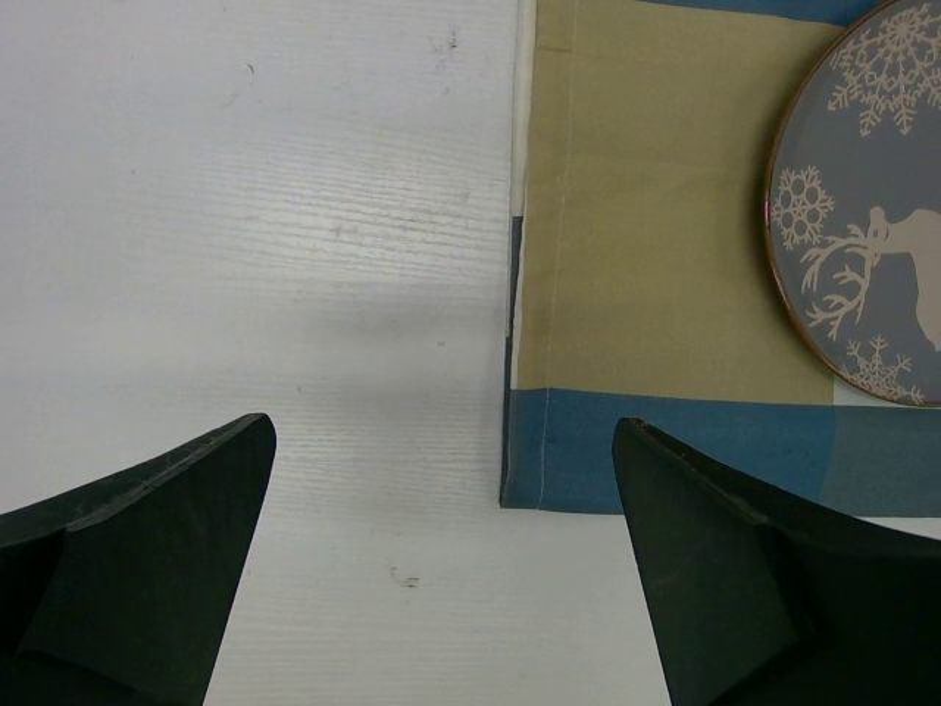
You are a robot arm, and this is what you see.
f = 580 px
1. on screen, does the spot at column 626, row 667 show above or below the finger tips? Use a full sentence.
In the photo, the spot at column 626, row 667 is below the finger tips.
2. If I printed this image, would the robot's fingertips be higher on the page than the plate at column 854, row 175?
No.
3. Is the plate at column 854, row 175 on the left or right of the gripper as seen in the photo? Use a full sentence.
From the hand's current position, the plate at column 854, row 175 is to the right.
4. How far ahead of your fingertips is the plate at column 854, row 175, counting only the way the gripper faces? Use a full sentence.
Along where the gripper points, the separation between its tips and the plate at column 854, row 175 is 180 mm.
